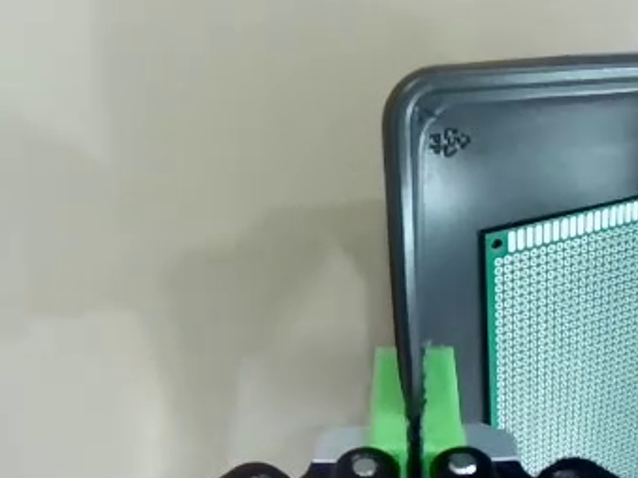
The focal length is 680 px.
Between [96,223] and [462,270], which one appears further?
[96,223]

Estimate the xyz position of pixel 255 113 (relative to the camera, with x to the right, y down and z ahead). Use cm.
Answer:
(-1.7, -3.2, 17.3)

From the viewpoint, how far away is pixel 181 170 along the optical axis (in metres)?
0.17

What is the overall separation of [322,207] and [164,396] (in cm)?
7.2

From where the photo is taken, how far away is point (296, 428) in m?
0.21

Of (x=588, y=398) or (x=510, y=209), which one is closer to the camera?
(x=510, y=209)

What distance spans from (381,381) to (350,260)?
0.07m

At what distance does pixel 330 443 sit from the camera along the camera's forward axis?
0.12 metres

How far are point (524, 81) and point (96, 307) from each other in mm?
126

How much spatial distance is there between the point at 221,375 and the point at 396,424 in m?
0.08

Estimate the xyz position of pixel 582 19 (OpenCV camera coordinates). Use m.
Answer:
(0.083, -0.069, 0.195)

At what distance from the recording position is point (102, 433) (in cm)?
18.9

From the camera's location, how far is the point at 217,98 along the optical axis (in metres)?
0.17

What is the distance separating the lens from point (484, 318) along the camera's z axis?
15.6 centimetres

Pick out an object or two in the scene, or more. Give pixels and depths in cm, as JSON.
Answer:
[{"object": "BCB", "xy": [605, 326], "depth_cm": 16.5}]

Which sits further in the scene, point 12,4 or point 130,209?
point 130,209

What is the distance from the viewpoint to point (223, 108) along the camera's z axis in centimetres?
17.0

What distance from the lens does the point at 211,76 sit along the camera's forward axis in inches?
6.57
